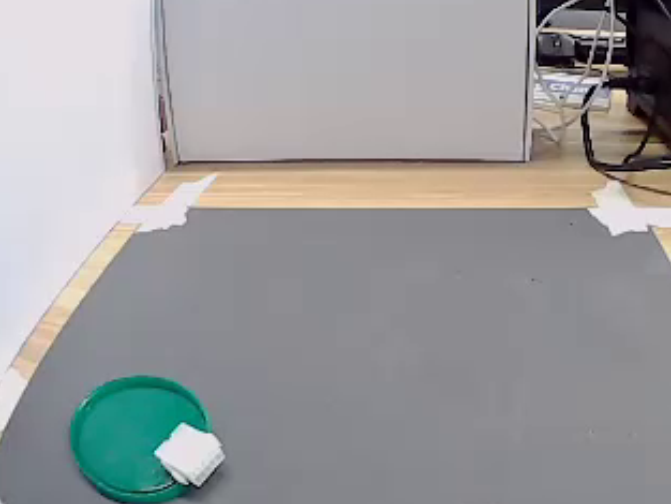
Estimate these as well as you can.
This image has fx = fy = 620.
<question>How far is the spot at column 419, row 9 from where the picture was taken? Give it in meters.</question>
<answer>0.453</answer>
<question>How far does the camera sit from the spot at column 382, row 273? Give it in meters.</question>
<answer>0.372</answer>
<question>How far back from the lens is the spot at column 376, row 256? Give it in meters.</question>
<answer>0.392</answer>
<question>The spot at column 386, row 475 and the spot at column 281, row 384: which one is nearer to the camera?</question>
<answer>spot at column 386, row 475</answer>
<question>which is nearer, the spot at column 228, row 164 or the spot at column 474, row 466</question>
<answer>spot at column 474, row 466</answer>
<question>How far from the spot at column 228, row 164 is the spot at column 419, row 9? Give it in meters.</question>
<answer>0.226</answer>
